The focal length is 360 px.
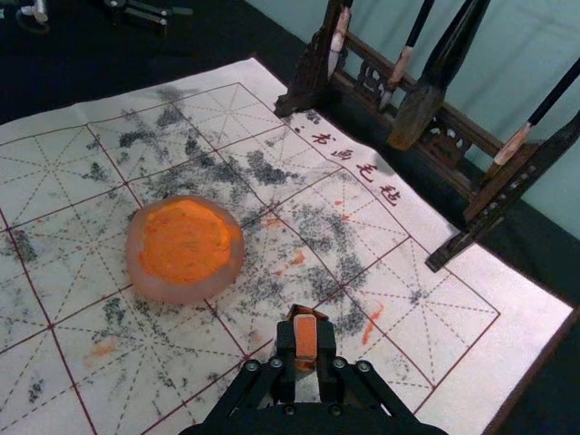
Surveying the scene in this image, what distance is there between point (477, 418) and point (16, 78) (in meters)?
0.554

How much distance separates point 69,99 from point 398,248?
38.8 centimetres

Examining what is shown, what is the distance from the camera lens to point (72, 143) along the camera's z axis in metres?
0.354

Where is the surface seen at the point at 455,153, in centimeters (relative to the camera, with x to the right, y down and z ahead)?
(15.0, -5.7, 31.8)

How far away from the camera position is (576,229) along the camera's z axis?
0.377 metres

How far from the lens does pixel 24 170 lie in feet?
1.064

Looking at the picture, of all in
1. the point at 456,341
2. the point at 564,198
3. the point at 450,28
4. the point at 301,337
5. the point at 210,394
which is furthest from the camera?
the point at 564,198

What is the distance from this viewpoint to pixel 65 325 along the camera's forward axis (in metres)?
0.249

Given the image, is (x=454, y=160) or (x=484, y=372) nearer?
(x=484, y=372)

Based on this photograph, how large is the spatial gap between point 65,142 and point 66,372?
0.228 meters

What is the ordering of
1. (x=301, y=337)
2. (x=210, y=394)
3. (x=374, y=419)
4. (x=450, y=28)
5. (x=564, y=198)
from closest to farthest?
(x=374, y=419), (x=301, y=337), (x=210, y=394), (x=450, y=28), (x=564, y=198)

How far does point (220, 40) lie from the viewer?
528 mm

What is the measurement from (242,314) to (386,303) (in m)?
0.120

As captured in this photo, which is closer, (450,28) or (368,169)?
(450,28)

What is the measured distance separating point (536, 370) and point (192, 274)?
0.277 metres

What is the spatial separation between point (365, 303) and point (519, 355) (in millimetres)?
128

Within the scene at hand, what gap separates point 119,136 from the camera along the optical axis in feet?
1.222

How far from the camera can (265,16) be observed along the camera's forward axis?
23.59 inches

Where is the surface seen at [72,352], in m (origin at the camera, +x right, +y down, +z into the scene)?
(-0.145, 0.091, 0.239)

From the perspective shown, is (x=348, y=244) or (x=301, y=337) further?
(x=348, y=244)

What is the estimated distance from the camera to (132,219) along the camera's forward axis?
11.68 inches

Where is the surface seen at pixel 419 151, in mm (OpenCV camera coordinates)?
(127, -63, 343)

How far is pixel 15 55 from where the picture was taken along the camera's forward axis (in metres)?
0.425
